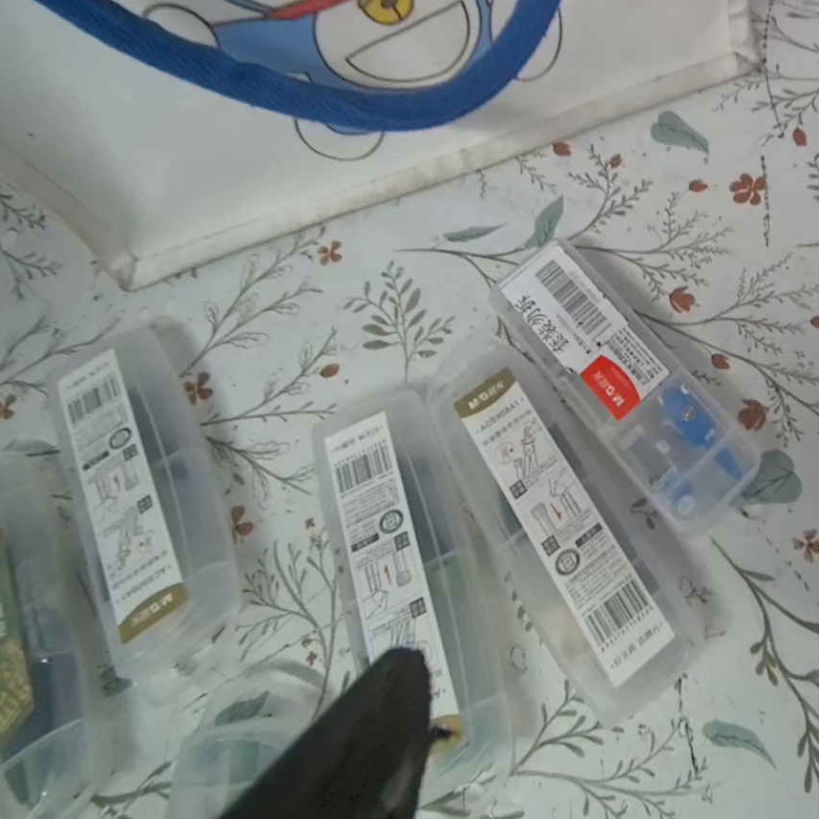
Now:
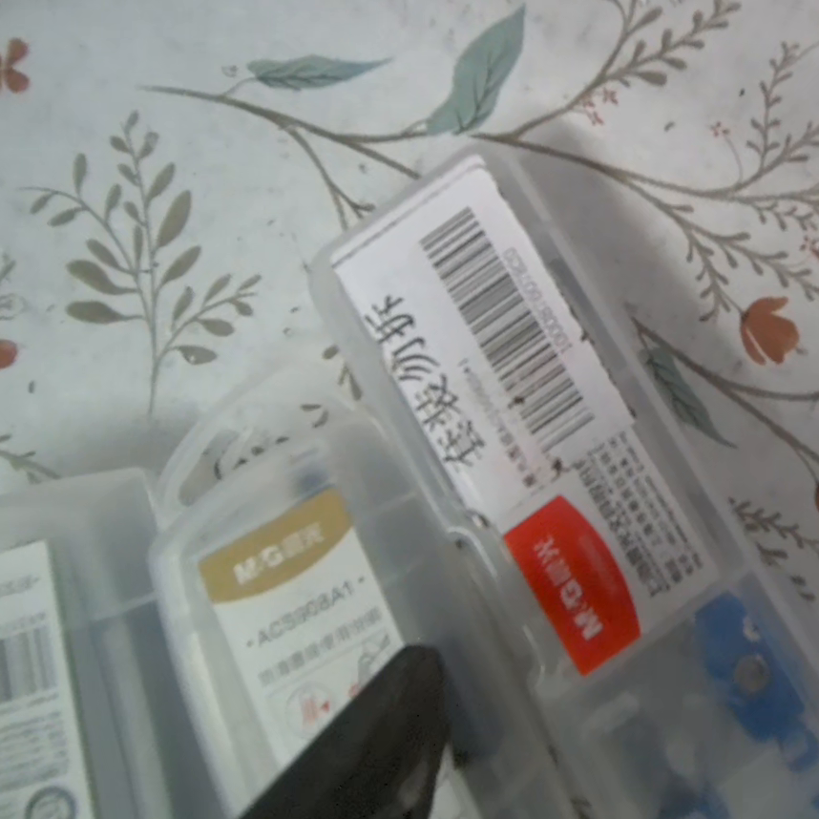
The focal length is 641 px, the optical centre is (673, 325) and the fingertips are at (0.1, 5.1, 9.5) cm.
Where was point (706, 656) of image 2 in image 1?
[668, 406]
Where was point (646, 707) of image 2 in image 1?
[646, 430]
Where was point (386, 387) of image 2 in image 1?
[525, 329]
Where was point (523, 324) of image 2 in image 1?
[579, 296]
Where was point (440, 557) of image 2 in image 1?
[555, 391]
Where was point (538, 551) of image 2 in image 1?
[595, 377]
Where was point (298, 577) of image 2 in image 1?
[495, 402]
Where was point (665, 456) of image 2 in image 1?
[643, 335]
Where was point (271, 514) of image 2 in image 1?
[482, 381]
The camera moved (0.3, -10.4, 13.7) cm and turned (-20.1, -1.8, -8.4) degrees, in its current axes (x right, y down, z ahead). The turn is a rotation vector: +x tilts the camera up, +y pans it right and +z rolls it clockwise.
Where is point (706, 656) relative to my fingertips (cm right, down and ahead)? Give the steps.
In image 1: (668, 406)
Lens distortion: small
Corrected for the turn = (668, 406) rotated by (20.1, 1.8, 8.4) degrees = (693, 179)
Disparity in y = 179 - 656 = -477 px
Pixels from centre = 179 - 325 = -146 px
Depth = (focal length · move down - pixels from centre · move ahead) / disparity = (641 · (-10.4) - (-146) · 13.7) / (-477) = (-6666.4 - (-2000.2)) / (-477) = -4666.2 / (-477) = 9.8 cm
Right of the camera ≈ 0.5 cm
Down from the camera ≈ 4.7 cm
From the fingertips = (right, down, depth) - fingertips = (0.5, 4.7, 9.8) - (0.1, 5.1, 9.5) = (0.4, -0.4, 0.3) cm
Between the fingers? yes
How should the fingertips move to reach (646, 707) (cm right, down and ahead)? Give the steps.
In image 1: (646, 430)
Lens distortion: small
Corrected for the turn = (646, 430) rotated by (20.1, 1.8, 8.4) degrees = (668, 200)
Disparity in y = 200 - 707 = -507 px
Pixels from centre = 200 - 325 = -125 px
Depth = (focal length · move down - pixels from centre · move ahead) / disparity = (641 · (-10.4) - (-125) · 13.7) / (-507) = (-6666.4 - (-1712.5)) / (-507) = -4953.9 / (-507) = 9.8 cm
Right of the camera ≈ -0.4 cm
Down from the camera ≈ 5.5 cm
From the fingertips = (right, down, depth) - fingertips = (-0.4, 5.5, 9.8) - (0.1, 5.1, 9.5) = (-0.5, 0.4, 0.3) cm
Between the fingers? yes
